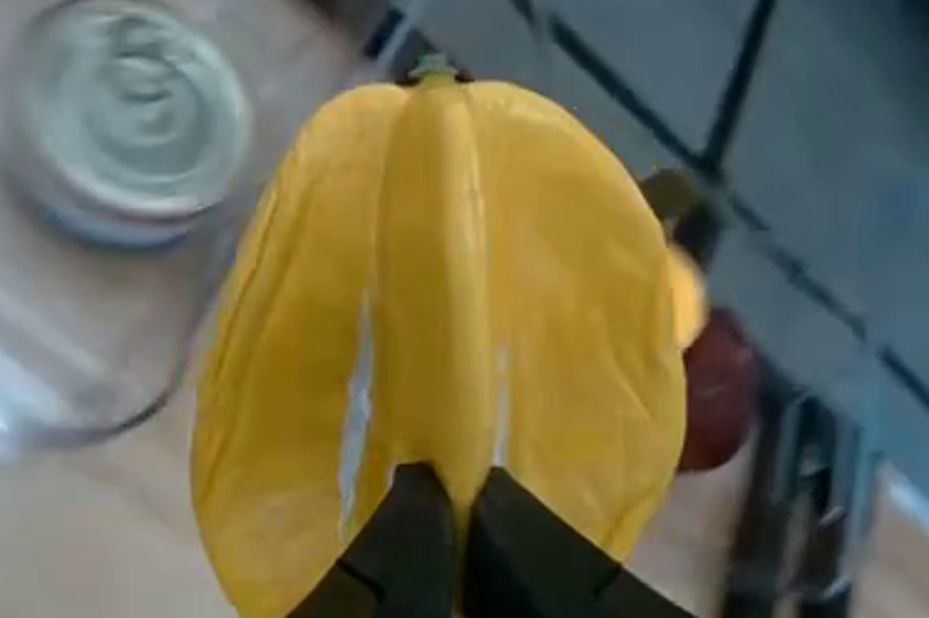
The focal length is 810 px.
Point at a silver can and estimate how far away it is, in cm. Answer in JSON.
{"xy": [130, 112], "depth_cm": 28.0}
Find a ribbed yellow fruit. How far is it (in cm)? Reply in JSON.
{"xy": [443, 323], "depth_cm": 10.7}
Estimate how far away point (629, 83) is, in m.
1.98
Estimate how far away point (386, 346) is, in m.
0.11
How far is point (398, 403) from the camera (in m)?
0.11
